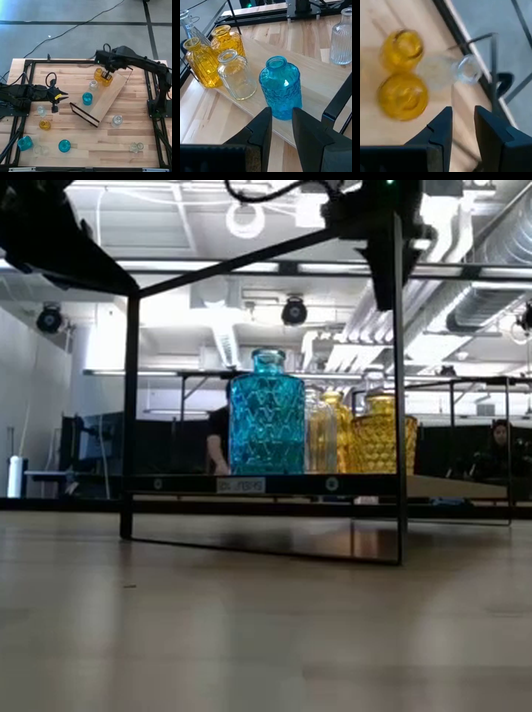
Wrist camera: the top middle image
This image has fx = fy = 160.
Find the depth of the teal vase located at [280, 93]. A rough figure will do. The camera is 223 millimetres from the teal vase located at [280, 93].
